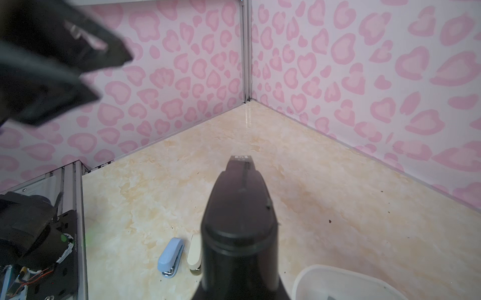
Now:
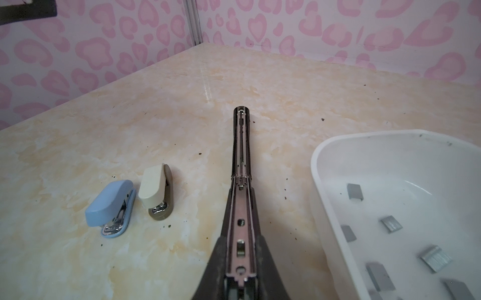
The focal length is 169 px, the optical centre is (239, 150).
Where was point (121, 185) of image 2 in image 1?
[177, 244]
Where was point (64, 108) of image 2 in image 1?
[147, 152]
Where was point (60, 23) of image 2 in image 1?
[157, 92]
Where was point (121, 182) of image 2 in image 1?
[177, 241]
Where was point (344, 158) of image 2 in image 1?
[326, 279]
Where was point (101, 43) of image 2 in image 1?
[178, 102]
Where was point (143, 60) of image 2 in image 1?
[203, 111]
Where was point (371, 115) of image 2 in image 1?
[375, 230]
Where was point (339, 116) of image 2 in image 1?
[345, 221]
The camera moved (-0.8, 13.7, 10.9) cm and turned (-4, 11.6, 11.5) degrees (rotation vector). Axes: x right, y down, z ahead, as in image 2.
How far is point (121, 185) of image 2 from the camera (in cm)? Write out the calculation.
Match in image 1: (177, 244)
Lens distortion: small, but non-square pixels can throw off triangulation
Depth by eye ≈ 20.3 cm
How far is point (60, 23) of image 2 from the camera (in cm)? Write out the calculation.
Match in image 1: (157, 92)
Lens distortion: small, but non-square pixels can throw off triangulation
Depth by eye ≈ 42.8 cm
